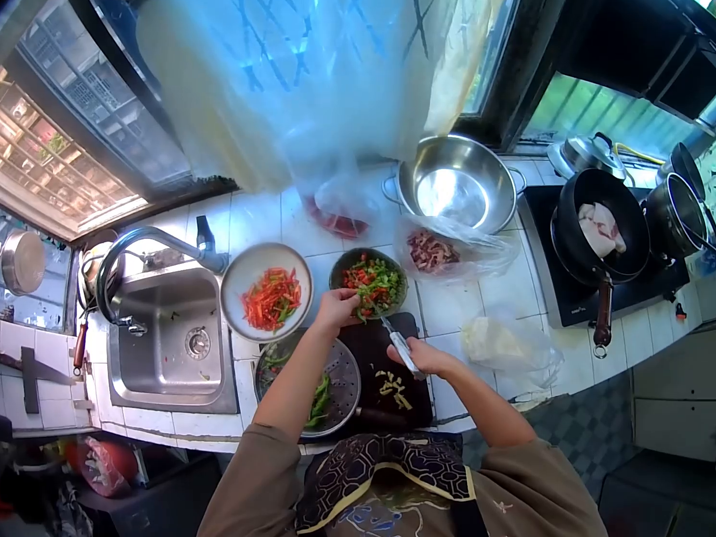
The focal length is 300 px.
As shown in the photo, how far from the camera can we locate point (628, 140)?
697 millimetres

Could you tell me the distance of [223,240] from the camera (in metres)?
0.753

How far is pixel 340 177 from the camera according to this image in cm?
61.0

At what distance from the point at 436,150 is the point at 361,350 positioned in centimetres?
47.6

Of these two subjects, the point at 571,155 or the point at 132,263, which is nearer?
the point at 571,155

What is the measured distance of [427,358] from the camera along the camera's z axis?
47.7 cm

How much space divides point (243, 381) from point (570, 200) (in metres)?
0.851

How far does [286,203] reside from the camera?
2.480 ft

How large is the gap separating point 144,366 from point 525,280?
1206 millimetres

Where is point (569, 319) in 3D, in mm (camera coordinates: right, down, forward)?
(482, 110, 544)

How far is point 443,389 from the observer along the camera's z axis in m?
0.621

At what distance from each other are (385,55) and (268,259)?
19.17 inches

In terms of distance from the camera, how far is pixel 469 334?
0.618 meters

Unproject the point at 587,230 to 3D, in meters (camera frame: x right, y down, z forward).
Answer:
(0.537, -0.096, 0.539)

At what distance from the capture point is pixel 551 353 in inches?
15.52

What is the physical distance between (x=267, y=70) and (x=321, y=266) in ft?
1.465

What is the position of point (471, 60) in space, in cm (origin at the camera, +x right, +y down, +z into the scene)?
(20.8, -39.7, 42.9)

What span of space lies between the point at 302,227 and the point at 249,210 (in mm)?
175

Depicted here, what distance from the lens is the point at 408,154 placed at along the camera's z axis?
65.0 cm
